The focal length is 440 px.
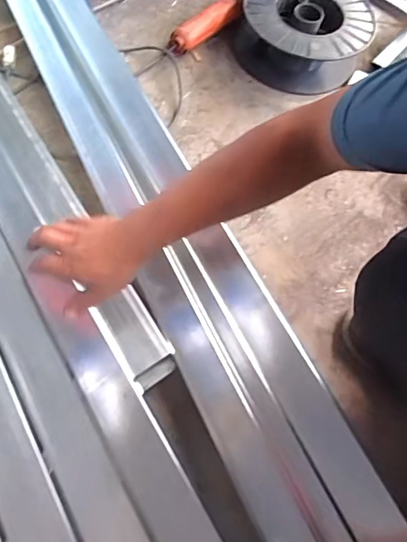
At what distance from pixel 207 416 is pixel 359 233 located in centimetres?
39.6

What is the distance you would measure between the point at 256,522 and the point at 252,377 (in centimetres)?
15.0

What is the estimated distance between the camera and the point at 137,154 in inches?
27.03

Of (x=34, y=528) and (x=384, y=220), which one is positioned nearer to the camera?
(x=34, y=528)

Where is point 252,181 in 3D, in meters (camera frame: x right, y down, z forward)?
(0.048, -0.096, 0.449)

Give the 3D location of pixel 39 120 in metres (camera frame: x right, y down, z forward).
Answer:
(-0.310, -0.285, 0.759)

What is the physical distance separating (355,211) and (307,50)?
1.031ft

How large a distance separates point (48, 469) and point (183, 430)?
0.171 m

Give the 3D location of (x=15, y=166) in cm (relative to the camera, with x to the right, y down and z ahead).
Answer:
(-30.9, -17.3, 67.2)

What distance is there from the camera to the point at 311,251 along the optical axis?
2.500ft

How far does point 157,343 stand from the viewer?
0.618 m

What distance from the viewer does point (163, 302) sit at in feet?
2.136

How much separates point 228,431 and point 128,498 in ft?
0.453

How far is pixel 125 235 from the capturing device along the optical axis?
495 millimetres

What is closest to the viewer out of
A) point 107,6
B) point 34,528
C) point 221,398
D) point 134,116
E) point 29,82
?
point 34,528

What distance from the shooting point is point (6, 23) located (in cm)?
82.2

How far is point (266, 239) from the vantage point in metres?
0.753

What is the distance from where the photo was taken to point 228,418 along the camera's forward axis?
615 millimetres

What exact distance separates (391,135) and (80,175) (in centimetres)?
53.8

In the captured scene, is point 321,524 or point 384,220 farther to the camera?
point 384,220

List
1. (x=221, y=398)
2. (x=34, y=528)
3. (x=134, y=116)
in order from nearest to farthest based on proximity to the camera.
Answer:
(x=34, y=528)
(x=221, y=398)
(x=134, y=116)

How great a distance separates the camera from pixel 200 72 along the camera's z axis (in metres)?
0.868

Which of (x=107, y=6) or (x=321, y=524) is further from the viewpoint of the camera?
(x=107, y=6)
